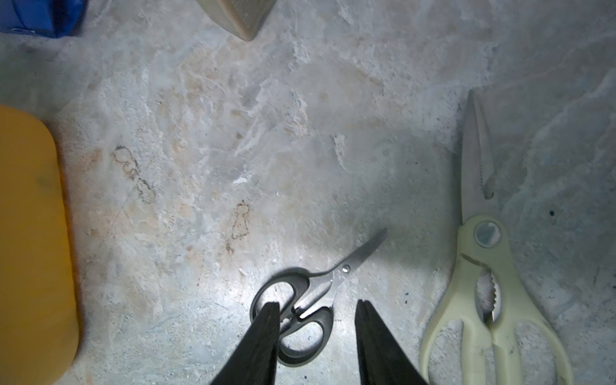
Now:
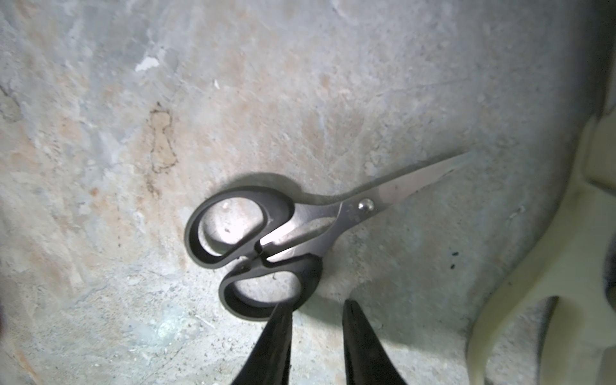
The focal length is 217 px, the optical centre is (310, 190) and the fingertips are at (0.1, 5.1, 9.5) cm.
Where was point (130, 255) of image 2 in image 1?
[204, 291]
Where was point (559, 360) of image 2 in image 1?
[467, 361]
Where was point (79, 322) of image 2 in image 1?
[149, 345]
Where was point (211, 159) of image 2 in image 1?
[269, 233]
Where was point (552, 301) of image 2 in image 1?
[462, 324]
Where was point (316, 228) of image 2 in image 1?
[323, 289]
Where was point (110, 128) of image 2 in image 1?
[210, 211]
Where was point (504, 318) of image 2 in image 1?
[432, 333]
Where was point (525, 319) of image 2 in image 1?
[450, 337]
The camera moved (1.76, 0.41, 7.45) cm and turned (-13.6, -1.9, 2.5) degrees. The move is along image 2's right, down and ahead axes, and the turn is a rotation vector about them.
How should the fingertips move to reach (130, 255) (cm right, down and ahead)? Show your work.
Match in image 1: (204, 291)
Lens distortion: small
With the camera's turn undone = (204, 291) rotated by (13.6, 1.9, -2.5) degrees = (223, 236)
Parallax in x = 223 - 130 = 93 px
Pixels from centre = 223 - 310 = -87 px
Depth = (focal length * move right - pixels from centre * move ahead) / parallax = (217 * 1.76 - (-87) * 7.45) / 93 = (381.92 - (-648.15)) / 93 = 1030.07 / 93 = 11.1 cm
Right of the camera ~ -9.3 cm
Down from the camera ~ 3.1 cm
From the fingertips = (right, down, depth) - fingertips = (-9.3, 3.1, 11.1) - (0.1, 5.1, 9.5) = (-9.4, -2.0, 1.6) cm
Would the fingertips close on that exact spot? no
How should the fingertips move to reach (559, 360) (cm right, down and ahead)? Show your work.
Match in image 1: (467, 361)
Lens distortion: small
With the camera's turn undone = (467, 361) rotated by (13.6, 1.9, -2.5) degrees = (461, 286)
Parallax in x = 461 - 559 = -98 px
Pixels from centre = 461 - 310 = 151 px
Depth = (focal length * move right - pixels from centre * move ahead) / parallax = (217 * 1.76 - 151 * 7.45) / (-98) = (381.92 - 1124.95) / (-98) = -743.03 / (-98) = 7.6 cm
Right of the camera ~ 8.8 cm
Down from the camera ~ 5.7 cm
From the fingertips = (right, down, depth) - fingertips = (8.8, 5.7, 7.6) - (0.1, 5.1, 9.5) = (8.7, 0.6, -1.9) cm
Would the fingertips close on that exact spot? no
